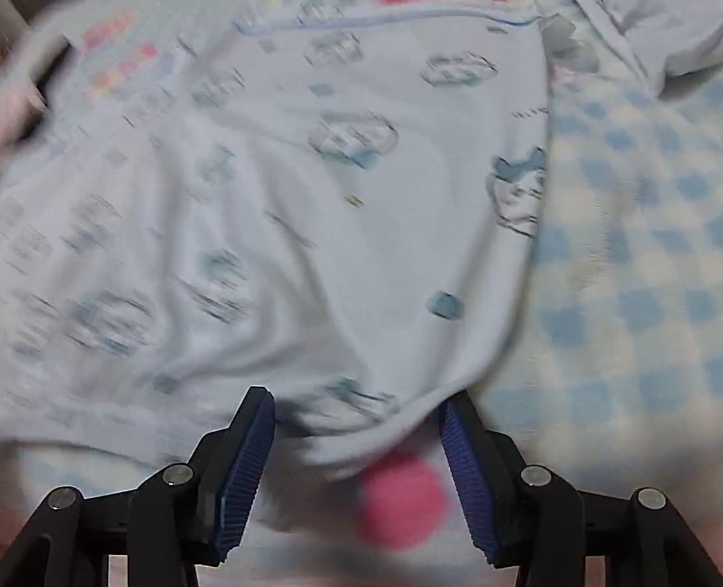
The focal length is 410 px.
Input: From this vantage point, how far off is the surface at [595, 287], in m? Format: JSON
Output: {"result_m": 0.125}
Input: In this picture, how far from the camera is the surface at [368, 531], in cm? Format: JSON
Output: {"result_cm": 11.5}
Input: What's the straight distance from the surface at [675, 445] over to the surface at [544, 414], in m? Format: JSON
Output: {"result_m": 0.050}
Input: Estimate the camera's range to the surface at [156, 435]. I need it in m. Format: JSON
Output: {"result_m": 0.143}
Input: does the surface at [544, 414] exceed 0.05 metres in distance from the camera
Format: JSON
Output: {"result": true}
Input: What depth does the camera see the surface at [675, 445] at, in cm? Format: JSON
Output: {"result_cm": 9.8}
